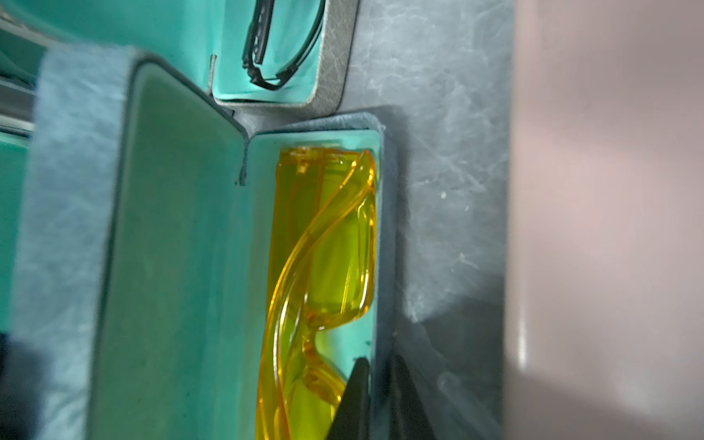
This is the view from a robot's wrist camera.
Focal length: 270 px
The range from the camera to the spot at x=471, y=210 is 3.3 inches.
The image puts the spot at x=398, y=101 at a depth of 3.9 inches.
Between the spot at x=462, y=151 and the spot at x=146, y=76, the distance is 3.5 inches.
